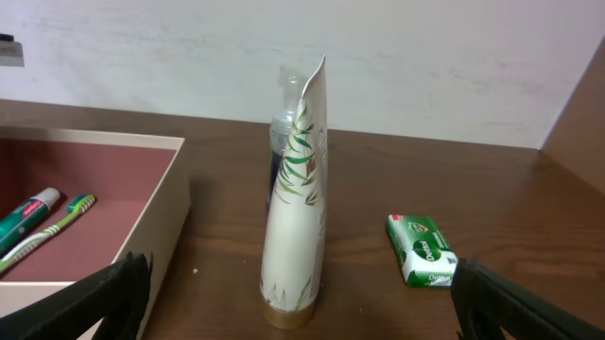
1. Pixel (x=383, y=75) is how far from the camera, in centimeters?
Looks like 56.8cm.
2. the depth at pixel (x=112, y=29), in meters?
Pixel (x=112, y=29) sits about 0.517m away.
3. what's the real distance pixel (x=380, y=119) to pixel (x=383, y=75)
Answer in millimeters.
They're about 89mm apart.
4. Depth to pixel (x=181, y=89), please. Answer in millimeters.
Estimated at 576mm.
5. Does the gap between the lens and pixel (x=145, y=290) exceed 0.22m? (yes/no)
No
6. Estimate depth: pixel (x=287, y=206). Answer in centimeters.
About 20.4cm from the camera.
